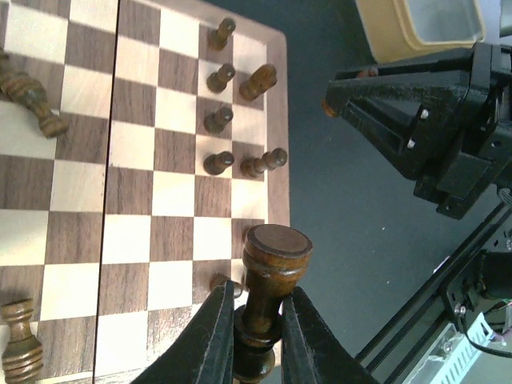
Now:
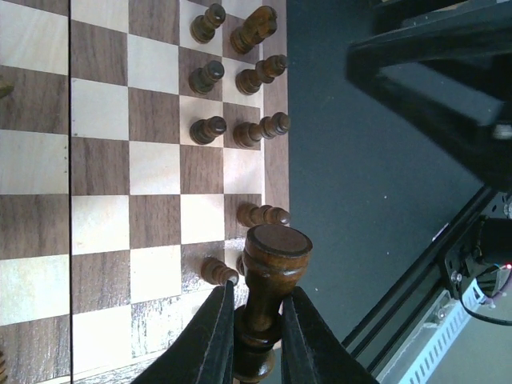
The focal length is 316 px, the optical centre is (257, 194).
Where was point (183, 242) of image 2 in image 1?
[195, 258]
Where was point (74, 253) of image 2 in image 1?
[104, 262]
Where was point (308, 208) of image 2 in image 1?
[309, 236]
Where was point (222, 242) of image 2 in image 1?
[229, 261]
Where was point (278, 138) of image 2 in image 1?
[279, 170]
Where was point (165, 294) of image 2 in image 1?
[177, 304]
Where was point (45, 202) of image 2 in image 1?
[84, 218]
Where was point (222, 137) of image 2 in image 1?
[230, 169]
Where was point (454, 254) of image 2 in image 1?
[457, 286]
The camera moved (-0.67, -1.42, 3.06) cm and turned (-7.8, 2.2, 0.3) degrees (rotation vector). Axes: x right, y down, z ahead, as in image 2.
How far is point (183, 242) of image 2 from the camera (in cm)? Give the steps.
In image 1: (195, 258)
Lens distortion: small
With the camera's turn undone = (195, 258) rotated by (7.8, -2.2, -0.3) degrees = (184, 215)
Disparity in y = 215 - 242 = -27 px
Pixels from centre = 215 - 194 = 21 px
Depth = (focal length · move down - pixels from centre · move ahead) / disparity = (316 · (-1.42) - 21 · 3.06) / (-27) = (-448.72 - 64.26) / (-27) = -512.98 / (-27) = 19.0 cm
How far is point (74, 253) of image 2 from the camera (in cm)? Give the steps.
In image 1: (104, 262)
Lens distortion: small
With the camera's turn undone = (104, 262) rotated by (7.8, -2.2, -0.3) degrees = (92, 220)
Disparity in y = 220 - 253 = -33 px
Pixels from centre = 220 - 194 = 26 px
Depth = (focal length · move down - pixels from centre · move ahead) / disparity = (316 · (-1.42) - 26 · 3.06) / (-33) = (-448.72 - 79.56) / (-33) = -528.28 / (-33) = 16.0 cm
